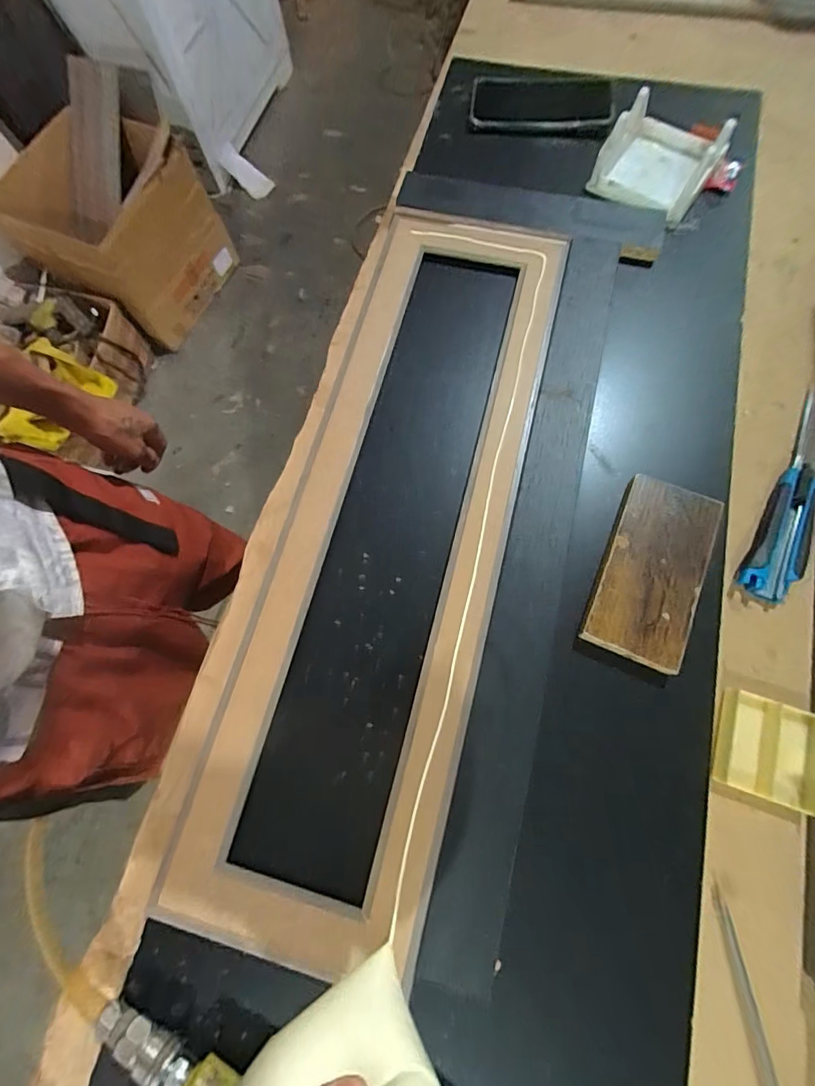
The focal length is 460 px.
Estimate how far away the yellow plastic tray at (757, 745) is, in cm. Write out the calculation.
Edge pixels: (726, 689), (814, 817)
Real size parallel to the image plane: about 11.6 cm
Size in pixels = sqrt((814 - 726)^2 + (817 - 689)^2) = 155 px
Depth = focal length * real size / size in pixels = 460 * 11.6 / 155 = 34.4 cm
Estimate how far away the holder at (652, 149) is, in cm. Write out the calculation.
Edge pixels: (648, 86), (599, 198)
Real size parallel to the image plane: about 13.0 cm
Size in pixels = sqrt((648 - 599)^2 + (198 - 86)^2) = 122 px
Depth = focal length * real size / size in pixels = 460 * 13.0 / 122 = 49.0 cm
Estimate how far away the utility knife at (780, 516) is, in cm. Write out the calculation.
Edge pixels: (814, 394), (736, 589)
Real size parallel to the image plane: about 18.4 cm
Size in pixels = sqrt((814 - 736)^2 + (589 - 394)^2) = 210 px
Depth = focal length * real size / size in pixels = 460 * 18.4 / 210 = 40.3 cm
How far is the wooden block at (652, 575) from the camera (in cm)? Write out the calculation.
Edge pixels: (686, 489), (629, 660)
Real size parallel to the image plane: about 15.2 cm
Size in pixels = sqrt((686 - 629)^2 + (660 - 489)^2) = 180 px
Depth = focal length * real size / size in pixels = 460 * 15.2 / 180 = 38.8 cm
